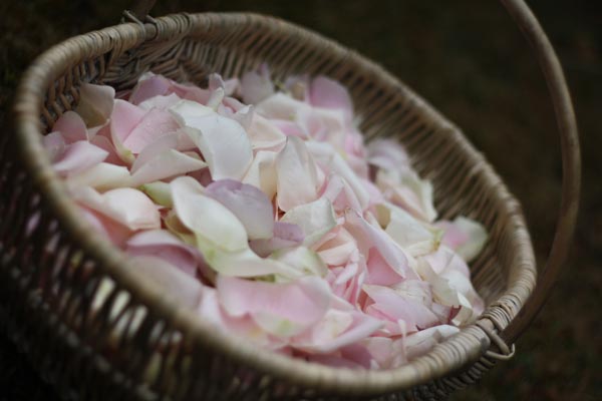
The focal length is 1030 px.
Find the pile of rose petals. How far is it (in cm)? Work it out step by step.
Location: (272, 215)
Edges: (64, 115), (477, 314)
Span in the image = √((477 - 64)² + (314 - 115)²) = 458 px
Actual span ≈ 25.3 cm
Depth = focal length × actual span / span in the image = 1030 × 25.3 / 458 = 56.9 cm
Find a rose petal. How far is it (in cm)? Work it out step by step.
Location: (276, 303)
Edges: (218, 297), (327, 308)
Span in the image = √((327 - 218)² + (308 - 297)²) = 110 px
Actual span ≈ 5.4 cm
Depth = focal length × actual span / span in the image = 1030 × 5.4 / 110 = 50.6 cm
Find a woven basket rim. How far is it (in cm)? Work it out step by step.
Location: (191, 322)
Edges: (22, 81), (480, 354)
Span in the image = √((480 - 22)² + (354 - 81)²) = 533 px
Actual span ≈ 25.3 cm
Depth = focal length × actual span / span in the image = 1030 × 25.3 / 533 = 48.9 cm
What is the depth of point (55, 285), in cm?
48.3
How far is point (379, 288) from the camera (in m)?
0.575
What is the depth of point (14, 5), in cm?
75.3
